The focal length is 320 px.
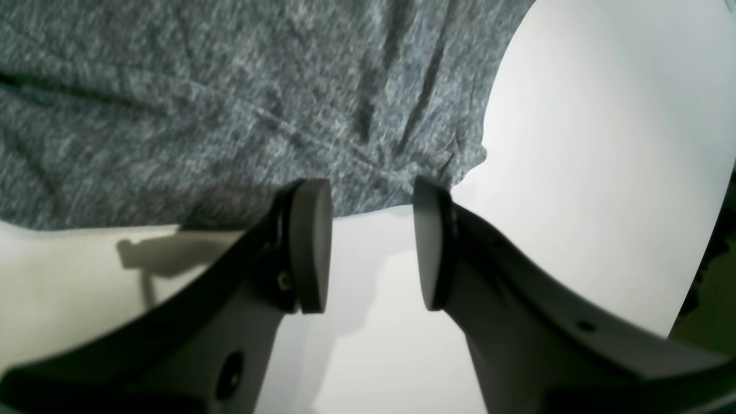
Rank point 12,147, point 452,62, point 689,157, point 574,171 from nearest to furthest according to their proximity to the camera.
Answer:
point 12,147
point 452,62
point 574,171
point 689,157

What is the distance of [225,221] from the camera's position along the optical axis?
0.464ft

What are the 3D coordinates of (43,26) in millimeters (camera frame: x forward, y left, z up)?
(103, 109, 61)

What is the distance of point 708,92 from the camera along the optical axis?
1.112ft

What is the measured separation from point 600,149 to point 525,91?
112 mm

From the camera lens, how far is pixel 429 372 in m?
0.235

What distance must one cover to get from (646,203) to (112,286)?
0.450 m

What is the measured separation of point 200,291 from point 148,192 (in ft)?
0.271

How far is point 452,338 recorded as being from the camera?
23.9 cm

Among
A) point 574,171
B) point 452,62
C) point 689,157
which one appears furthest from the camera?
point 689,157

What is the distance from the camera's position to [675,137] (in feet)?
1.069

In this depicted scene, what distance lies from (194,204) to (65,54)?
6.6cm

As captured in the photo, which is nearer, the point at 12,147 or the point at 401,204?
the point at 12,147

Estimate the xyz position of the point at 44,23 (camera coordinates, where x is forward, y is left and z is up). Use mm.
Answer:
(103, 109, 62)

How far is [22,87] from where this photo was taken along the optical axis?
0.105m

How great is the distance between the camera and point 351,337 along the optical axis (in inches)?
7.74

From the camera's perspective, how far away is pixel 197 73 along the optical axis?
126 millimetres

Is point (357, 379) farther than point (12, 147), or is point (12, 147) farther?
point (357, 379)

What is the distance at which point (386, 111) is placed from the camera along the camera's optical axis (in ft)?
0.524

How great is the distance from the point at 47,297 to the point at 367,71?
0.166m

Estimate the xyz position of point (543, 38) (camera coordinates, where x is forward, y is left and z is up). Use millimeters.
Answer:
(207, -115, 112)

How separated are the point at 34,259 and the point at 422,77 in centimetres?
18.7

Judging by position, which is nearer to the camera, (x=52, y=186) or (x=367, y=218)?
(x=52, y=186)
